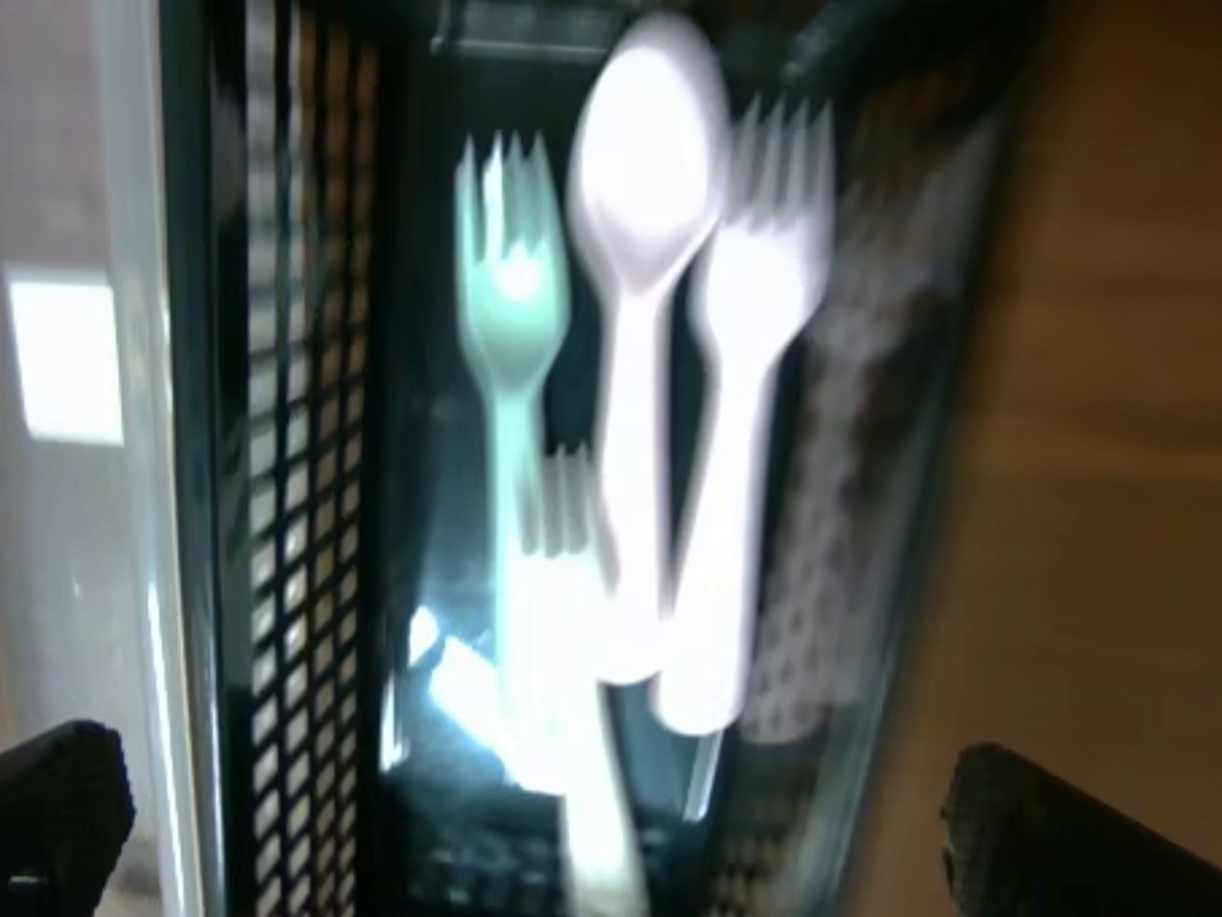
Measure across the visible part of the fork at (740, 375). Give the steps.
True size ~ 15.5 cm
Endpoints: (670, 727), (794, 111)
Apparent size = sqrt((794 - 670)**2 + (727 - 111)**2) = 628 px
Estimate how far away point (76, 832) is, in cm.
8.8
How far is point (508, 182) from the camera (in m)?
0.21
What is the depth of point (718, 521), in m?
0.22
